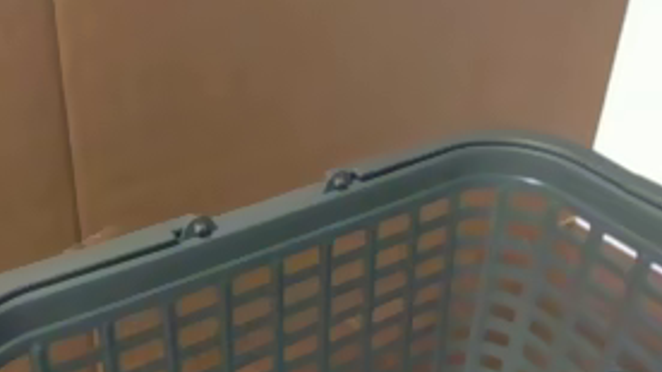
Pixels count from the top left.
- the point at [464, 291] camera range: 56.3 cm
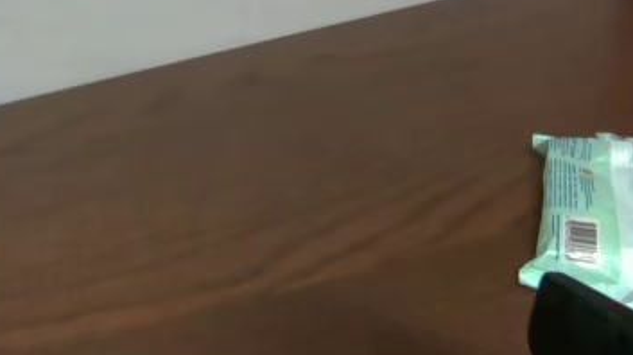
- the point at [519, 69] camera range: 50.9 cm
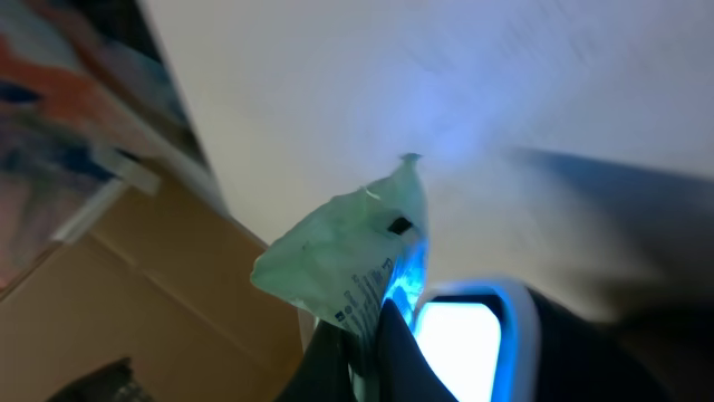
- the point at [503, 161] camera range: 17.1 cm
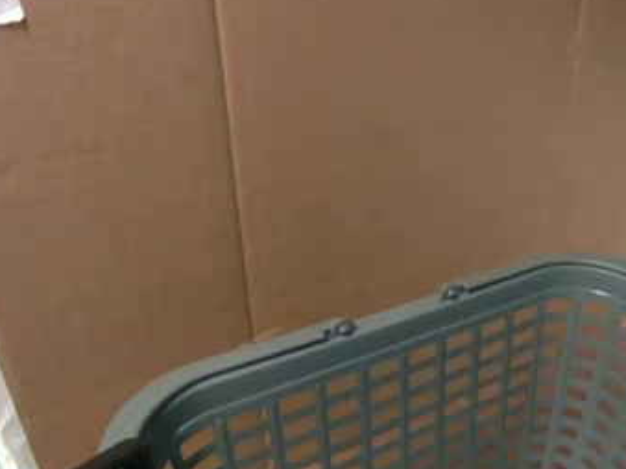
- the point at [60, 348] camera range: 47.9 cm
